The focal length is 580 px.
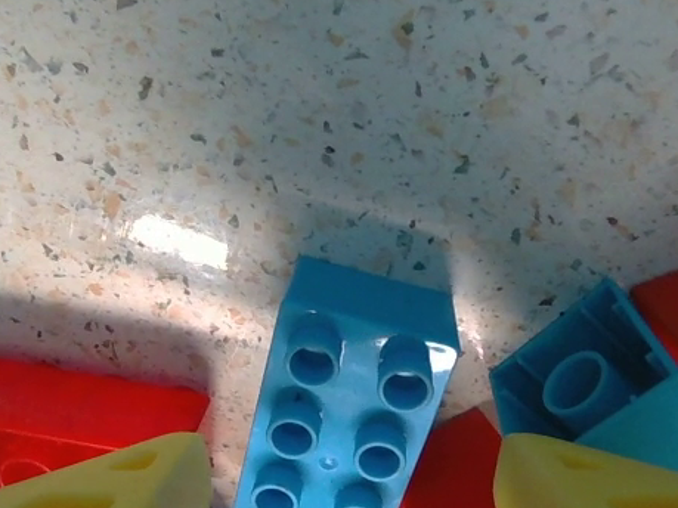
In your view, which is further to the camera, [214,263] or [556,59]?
[214,263]

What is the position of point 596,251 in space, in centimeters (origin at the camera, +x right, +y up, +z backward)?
(4.8, 0.0, -10.8)

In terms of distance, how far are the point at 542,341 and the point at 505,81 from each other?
1.98 inches

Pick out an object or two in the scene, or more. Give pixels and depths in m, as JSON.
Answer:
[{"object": "light blue brick", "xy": [347, 448], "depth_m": 0.107}]

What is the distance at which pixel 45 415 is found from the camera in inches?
4.42

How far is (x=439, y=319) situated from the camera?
0.103 metres

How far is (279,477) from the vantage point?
10.8cm

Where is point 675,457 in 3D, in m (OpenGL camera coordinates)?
(0.049, -0.030, -0.083)

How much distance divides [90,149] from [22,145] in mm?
14

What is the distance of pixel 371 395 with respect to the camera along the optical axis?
102 millimetres

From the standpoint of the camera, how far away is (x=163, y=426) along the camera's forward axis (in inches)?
4.58

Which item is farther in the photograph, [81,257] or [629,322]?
[81,257]

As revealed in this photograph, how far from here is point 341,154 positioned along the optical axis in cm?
10.5

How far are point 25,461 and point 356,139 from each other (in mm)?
89

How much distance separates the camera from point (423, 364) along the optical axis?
0.095 meters

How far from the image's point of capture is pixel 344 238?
11.2cm

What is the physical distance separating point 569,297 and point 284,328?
0.183 feet
